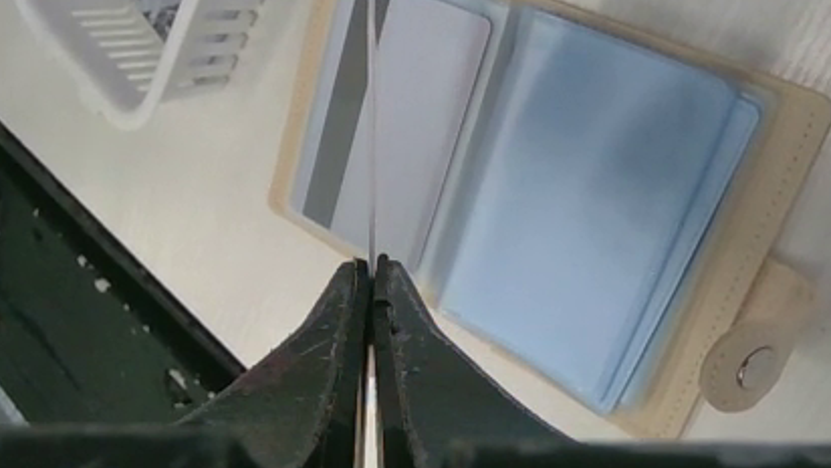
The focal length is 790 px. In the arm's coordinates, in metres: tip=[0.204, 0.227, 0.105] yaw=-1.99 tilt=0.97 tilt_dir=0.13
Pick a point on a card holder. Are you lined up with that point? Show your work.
Card holder: at (591, 178)
Where the gripper would land if lowered straight down: (566, 222)
Gap right in the picture ≈ 0.008 m
Gap up in the picture ≈ 0.012 m
Picture right, in the arm's axes = (cos(yaw), sin(yaw)) = (cos(-1.99), sin(-1.99)) = (-0.407, -0.913)
Picture up, in the arm's axes = (-sin(yaw), cos(yaw)) = (0.913, -0.407)
Move = gap right × picture right + gap up × picture up = 0.008 × (-0.407, -0.913) + 0.012 × (0.913, -0.407) = (0.008, -0.012) m
Goal = tip + move = (0.204, 0.227) + (0.008, -0.012) = (0.212, 0.215) m
Distance to move = √(0.008² + (-0.012)²) = 0.014 m
Lined up (within 0.02 m)? 0.014 < 0.02, so yes
